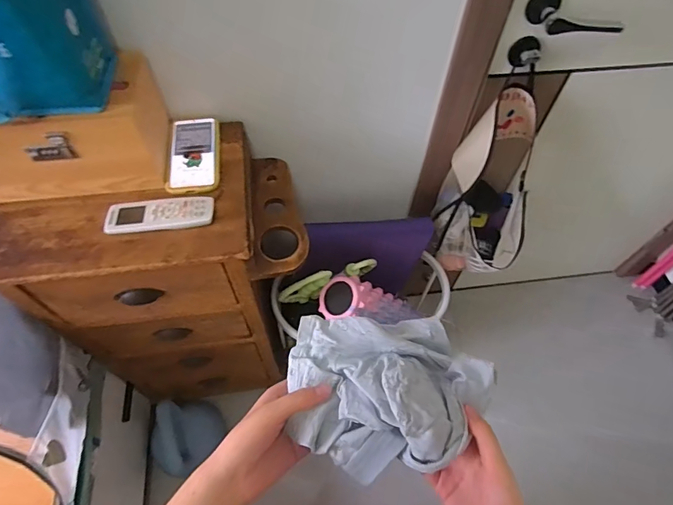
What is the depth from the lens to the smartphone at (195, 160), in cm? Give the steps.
Edges: (192, 119), (192, 192)
Real size parallel to the image plane ~ 12.6 cm
Size in the image = 192 - 119 = 73 px
Focal length ~ 420 px
Distance = focal length * real size / size in the image = 420 * 12.6 / 73 = 72.5 cm
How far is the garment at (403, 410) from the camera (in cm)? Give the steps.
Edges: (286, 381), (495, 381)
Real size parallel to the image plane ~ 18.3 cm
Size in the image = 495 - 286 = 209 px
Distance = focal length * real size / size in the image = 420 * 18.3 / 209 = 36.8 cm
